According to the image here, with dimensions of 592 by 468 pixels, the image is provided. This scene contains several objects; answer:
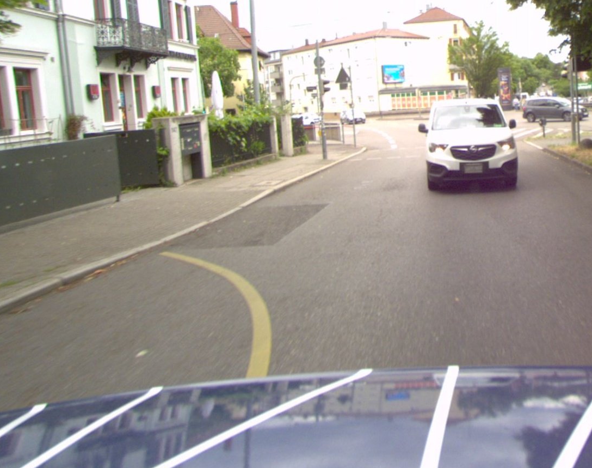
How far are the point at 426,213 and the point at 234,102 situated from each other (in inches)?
2151

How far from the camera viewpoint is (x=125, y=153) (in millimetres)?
12627

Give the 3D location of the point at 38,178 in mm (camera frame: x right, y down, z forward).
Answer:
(-3833, -999, 9539)

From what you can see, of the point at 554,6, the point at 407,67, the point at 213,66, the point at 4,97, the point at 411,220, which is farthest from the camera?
the point at 407,67

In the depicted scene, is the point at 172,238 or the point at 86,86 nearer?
the point at 172,238

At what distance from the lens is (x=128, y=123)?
68.9 ft

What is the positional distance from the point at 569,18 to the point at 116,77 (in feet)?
51.6

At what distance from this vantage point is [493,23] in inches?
1957

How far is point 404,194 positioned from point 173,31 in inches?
696

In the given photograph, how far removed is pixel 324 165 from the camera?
1684 centimetres

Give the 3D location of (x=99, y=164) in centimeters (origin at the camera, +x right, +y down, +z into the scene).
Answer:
(-344, -139, 1082)

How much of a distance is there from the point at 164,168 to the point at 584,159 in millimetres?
10089

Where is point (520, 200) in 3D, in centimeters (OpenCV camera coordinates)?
(389, -44, 814)

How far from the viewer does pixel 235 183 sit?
1393 centimetres

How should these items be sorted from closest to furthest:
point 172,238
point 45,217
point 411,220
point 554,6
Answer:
point 411,220 → point 172,238 → point 45,217 → point 554,6

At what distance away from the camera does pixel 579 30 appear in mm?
11201

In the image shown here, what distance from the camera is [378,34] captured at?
70858 millimetres

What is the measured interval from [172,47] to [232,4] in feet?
138

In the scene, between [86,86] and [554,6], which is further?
[86,86]

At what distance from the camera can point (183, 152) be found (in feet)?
43.6

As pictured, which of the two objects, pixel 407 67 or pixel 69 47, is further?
pixel 407 67

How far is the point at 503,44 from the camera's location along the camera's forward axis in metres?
50.8

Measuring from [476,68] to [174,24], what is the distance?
39.6m
